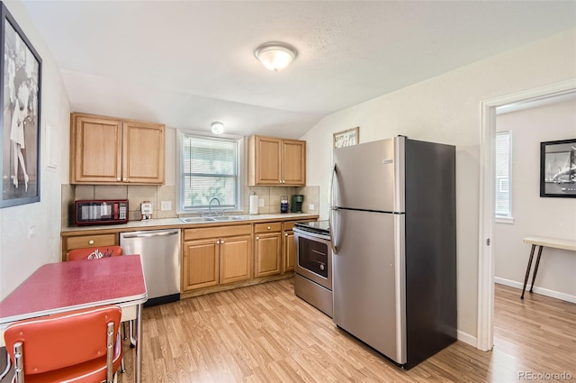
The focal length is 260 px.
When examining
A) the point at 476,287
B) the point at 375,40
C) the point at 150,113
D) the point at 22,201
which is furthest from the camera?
the point at 150,113

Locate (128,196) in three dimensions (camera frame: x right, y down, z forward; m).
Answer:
(-2.05, 0.07, 3.38)

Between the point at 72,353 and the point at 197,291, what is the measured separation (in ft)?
7.39

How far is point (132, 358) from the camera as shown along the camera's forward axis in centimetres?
211

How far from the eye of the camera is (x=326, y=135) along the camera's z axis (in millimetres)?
4004

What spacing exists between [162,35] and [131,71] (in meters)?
0.83

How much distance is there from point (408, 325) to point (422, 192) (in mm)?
1033

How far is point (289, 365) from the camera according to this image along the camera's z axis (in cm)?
204

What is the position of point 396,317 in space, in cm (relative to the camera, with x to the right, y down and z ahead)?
(82, 95, 200)

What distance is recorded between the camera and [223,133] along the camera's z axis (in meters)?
4.05

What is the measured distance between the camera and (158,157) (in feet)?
11.0

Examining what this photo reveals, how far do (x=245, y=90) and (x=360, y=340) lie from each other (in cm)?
276

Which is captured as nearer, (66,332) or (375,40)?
(66,332)

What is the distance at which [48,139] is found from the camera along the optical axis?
2.03 meters

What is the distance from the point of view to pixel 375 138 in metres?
3.18

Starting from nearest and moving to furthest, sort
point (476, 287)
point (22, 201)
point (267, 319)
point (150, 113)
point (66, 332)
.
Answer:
point (66, 332) < point (22, 201) < point (476, 287) < point (267, 319) < point (150, 113)

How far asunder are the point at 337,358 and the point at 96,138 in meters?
3.33

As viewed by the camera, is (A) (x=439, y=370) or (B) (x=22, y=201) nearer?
(B) (x=22, y=201)

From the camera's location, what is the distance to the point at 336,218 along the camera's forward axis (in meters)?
2.50

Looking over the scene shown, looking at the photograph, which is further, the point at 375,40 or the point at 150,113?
the point at 150,113

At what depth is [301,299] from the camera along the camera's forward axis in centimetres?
326

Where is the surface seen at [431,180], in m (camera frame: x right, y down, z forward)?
(1.19, -0.09, 2.18)

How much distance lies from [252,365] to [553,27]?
3213mm
